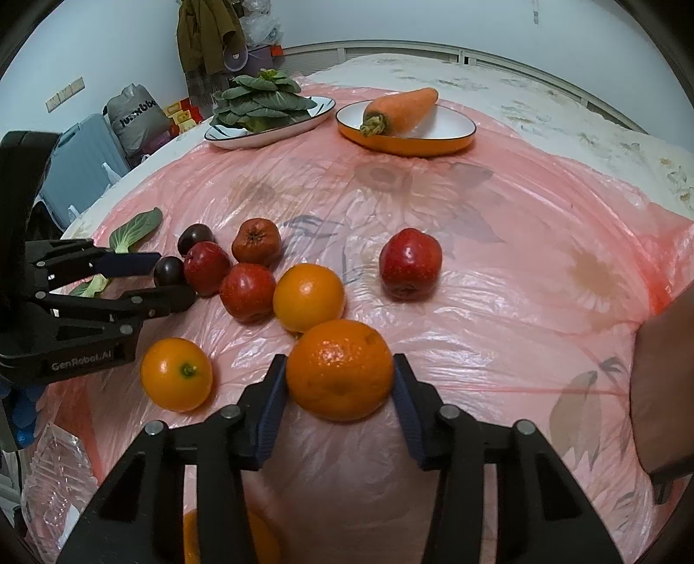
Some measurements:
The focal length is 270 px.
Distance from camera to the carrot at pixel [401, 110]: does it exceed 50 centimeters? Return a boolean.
false
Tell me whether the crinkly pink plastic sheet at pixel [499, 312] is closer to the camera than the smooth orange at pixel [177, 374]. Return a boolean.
false
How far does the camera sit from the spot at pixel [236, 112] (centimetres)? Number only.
24.7
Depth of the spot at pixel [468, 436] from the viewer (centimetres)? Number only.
6.2
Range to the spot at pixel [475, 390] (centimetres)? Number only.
10.4
